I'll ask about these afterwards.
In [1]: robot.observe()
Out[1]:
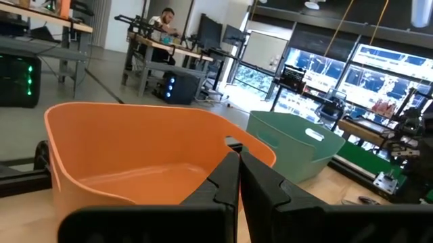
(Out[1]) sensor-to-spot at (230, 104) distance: 14.7 feet
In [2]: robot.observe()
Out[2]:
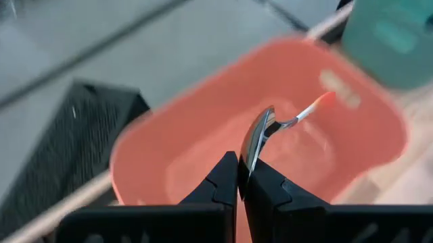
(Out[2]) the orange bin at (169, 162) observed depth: 1.0 feet
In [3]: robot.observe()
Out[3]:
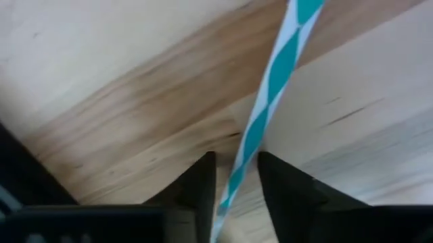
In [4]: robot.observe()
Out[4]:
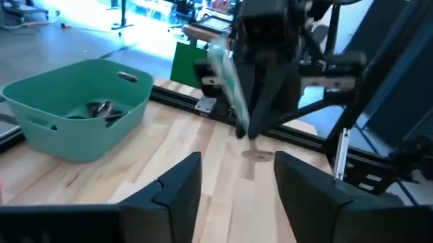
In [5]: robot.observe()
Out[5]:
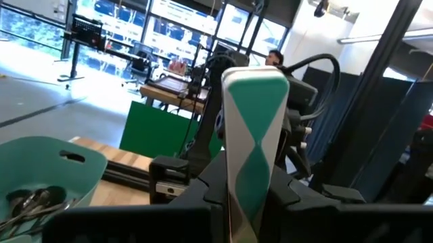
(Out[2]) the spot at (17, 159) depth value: 4.0 feet
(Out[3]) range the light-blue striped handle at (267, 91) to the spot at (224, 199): 0.2 feet
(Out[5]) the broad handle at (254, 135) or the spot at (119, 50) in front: the broad handle at (254, 135)
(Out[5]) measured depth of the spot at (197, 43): 14.1 feet
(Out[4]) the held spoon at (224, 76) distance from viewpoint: 0.5 feet
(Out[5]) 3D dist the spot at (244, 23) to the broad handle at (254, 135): 15.8 feet
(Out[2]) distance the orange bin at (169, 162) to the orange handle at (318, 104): 0.7 feet
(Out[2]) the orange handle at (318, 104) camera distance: 1.0 feet
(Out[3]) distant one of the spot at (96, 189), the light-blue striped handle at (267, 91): the spot at (96, 189)
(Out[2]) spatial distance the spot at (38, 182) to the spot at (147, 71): 3.1 feet
